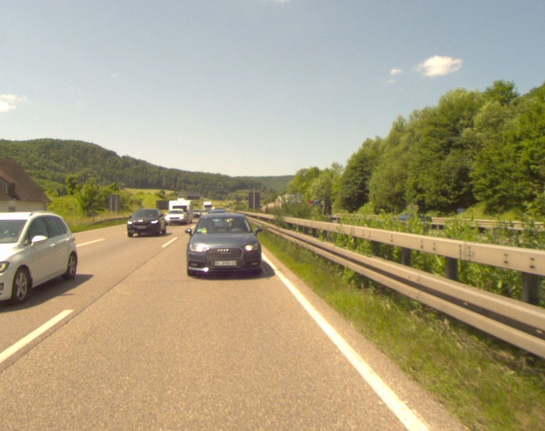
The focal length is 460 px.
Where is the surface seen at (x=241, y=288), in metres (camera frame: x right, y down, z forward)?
(-0.70, 1.51, 9.42)

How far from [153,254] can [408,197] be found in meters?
52.6

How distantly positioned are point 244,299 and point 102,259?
8.55 metres

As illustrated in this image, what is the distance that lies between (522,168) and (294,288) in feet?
113

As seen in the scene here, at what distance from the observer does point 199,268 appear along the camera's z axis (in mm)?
9618

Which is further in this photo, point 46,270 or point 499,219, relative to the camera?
point 499,219

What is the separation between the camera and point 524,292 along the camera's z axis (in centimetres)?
384

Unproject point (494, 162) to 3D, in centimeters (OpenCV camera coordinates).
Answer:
(1907, -469, 4282)

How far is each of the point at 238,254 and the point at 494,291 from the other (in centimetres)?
535

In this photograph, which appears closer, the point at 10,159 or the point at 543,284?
the point at 543,284

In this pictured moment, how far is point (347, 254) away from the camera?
28.2ft

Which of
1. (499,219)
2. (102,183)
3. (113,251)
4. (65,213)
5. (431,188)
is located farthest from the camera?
(102,183)

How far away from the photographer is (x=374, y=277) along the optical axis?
6.78 metres

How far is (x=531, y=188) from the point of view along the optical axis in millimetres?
37301

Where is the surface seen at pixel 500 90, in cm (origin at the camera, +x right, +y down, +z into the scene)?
(2352, -1316, 5150)

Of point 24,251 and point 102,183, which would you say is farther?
point 102,183

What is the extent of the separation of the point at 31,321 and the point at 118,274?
186 inches

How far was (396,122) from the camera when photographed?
77509 millimetres

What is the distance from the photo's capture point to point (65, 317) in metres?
6.88

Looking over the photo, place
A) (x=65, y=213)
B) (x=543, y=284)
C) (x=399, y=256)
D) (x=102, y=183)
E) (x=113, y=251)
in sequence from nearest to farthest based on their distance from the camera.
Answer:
(x=543, y=284) < (x=399, y=256) < (x=113, y=251) < (x=65, y=213) < (x=102, y=183)

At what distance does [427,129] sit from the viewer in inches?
2230

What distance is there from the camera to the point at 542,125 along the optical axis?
3694 cm

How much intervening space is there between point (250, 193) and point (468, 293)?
165 feet
